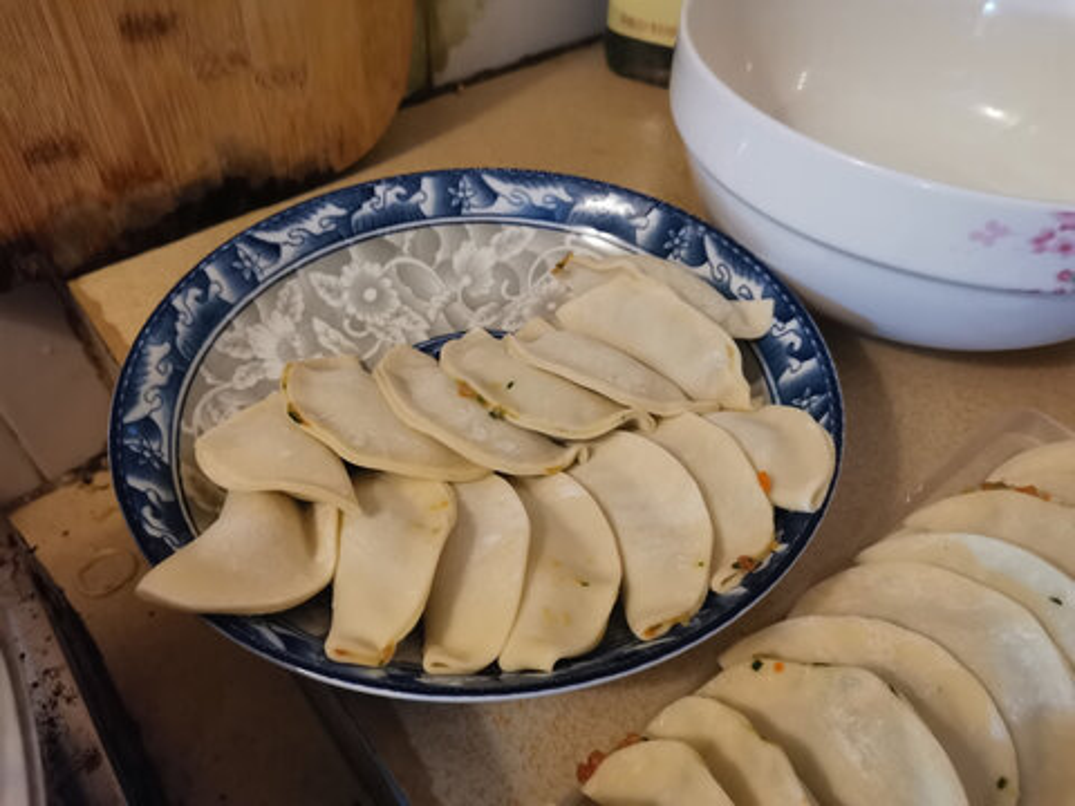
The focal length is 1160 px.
How far away does the blue and white ceramic plate sit from the point where this was shot in cm? A rough figure will do.
Somewhere near 44 centimetres.
Quick one: is the blue and white ceramic plate under 42 centimetres wide?
Yes
Estimate, in the real 3D scene, the distance from the blue and white ceramic plate at [419, 296] to the uncooked dumpling at [679, 283]. [cm] A rough figure will do.
Looks like 10 centimetres.
Give the depth of the uncooked dumpling at [679, 283] relative to the camera. [cm] A rough figure will do.
The depth is 41 centimetres.
